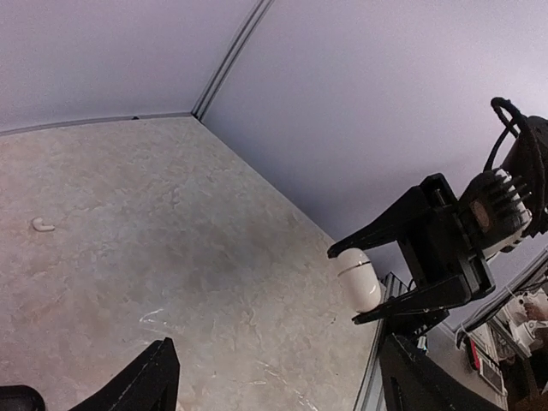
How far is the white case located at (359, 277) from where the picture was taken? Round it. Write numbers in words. nineteen centimetres
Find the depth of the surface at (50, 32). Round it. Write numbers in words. thirty-four centimetres
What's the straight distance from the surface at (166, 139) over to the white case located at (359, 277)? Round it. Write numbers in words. fifty-nine centimetres
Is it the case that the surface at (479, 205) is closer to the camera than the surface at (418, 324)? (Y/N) Y
